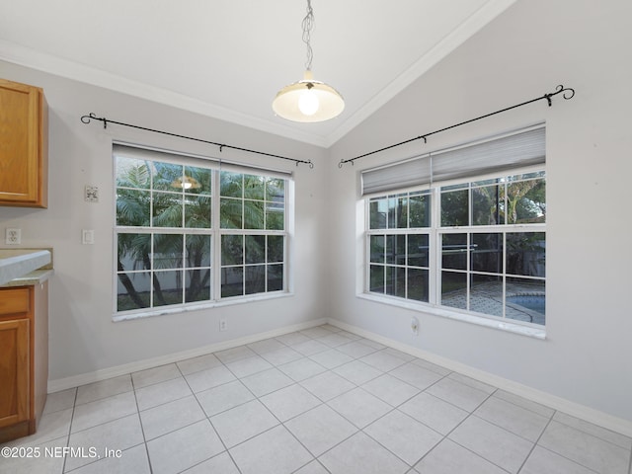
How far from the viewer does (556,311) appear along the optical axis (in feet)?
7.32

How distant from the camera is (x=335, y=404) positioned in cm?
226

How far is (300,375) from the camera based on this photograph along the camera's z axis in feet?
8.92

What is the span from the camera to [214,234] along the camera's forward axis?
3324 millimetres

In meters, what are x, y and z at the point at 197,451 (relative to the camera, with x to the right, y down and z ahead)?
(-0.70, 1.26, 1.78)

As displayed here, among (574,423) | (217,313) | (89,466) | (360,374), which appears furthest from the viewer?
(217,313)

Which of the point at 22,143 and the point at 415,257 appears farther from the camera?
the point at 415,257

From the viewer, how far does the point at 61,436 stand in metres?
1.89

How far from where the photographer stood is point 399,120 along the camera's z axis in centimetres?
331

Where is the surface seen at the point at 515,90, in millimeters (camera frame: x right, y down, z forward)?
(1606, -1178, 2428)

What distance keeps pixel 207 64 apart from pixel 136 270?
2021mm

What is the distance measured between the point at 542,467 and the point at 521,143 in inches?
87.4

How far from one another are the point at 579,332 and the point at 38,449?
11.7 feet

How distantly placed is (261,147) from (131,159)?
1.35 meters

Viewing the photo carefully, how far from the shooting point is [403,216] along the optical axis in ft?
11.4

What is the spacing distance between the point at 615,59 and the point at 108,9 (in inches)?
137

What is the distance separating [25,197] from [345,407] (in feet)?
9.00

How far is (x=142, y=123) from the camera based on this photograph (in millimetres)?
2812

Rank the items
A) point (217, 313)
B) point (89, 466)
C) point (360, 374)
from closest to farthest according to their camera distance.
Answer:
point (89, 466)
point (360, 374)
point (217, 313)

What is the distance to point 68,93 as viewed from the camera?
2.49 m

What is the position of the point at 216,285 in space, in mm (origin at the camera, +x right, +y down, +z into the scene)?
(-1099, 541, 3346)

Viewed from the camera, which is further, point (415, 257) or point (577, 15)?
point (415, 257)

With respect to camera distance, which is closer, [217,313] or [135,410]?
[135,410]
